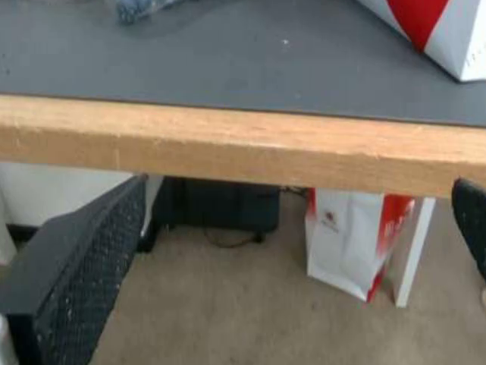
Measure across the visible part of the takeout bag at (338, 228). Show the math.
True span ≈ 26.4 cm
Endpoints: (306, 215), (391, 251)
Span in pixels = √((391 − 306)² + (251 − 215)²) = 92 px
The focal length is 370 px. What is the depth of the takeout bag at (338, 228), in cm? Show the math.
Distance = focal length × true span ÷ span in pixels = 370 × 26.4 ÷ 92 = 106.2 cm
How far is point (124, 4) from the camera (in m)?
0.344
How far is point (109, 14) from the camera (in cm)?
37.0
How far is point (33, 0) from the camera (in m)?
0.396
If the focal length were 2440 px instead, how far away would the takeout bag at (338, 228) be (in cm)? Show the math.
Distance = focal length × true span ÷ span in pixels = 2440 × 26.4 ÷ 92 = 700.2 cm
